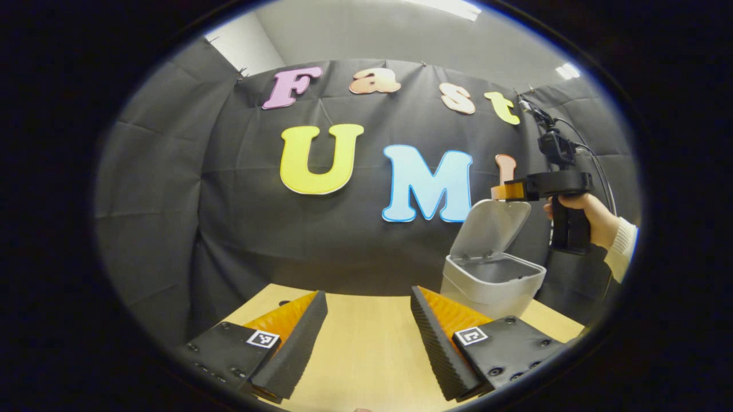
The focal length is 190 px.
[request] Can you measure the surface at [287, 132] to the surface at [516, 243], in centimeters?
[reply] I get 129.6 cm.
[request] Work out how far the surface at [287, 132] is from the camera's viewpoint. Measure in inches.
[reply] 27.4 in.
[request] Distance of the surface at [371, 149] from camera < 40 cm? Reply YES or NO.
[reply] NO
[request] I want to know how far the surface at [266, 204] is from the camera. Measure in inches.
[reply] I'd say 27.3 in.
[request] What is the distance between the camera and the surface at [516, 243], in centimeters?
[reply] It's about 71.1 cm away.
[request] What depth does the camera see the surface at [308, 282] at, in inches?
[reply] Its depth is about 27.6 in.
